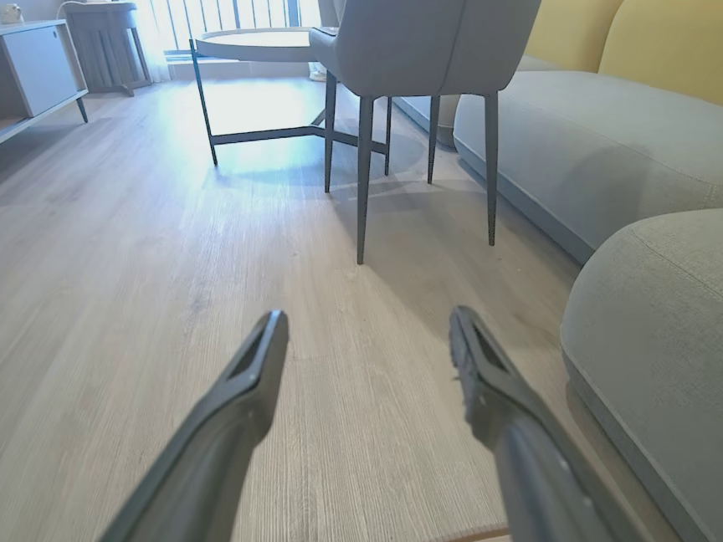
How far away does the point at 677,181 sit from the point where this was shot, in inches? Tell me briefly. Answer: The distance between the lens and the point at 677,181 is 28.6 inches.
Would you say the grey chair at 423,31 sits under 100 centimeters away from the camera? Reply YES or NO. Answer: YES
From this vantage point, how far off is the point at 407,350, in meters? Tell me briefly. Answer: In camera coordinates, the point at 407,350 has a depth of 0.834 meters.
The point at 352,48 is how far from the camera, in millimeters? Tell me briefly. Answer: Relative to the camera, the point at 352,48 sits at a depth of 861 millimeters.
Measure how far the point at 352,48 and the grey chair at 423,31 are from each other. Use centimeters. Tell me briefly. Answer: distance from the point at 352,48 to the grey chair at 423,31 is roughly 15.3 centimeters
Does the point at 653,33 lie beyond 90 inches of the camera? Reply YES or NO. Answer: NO
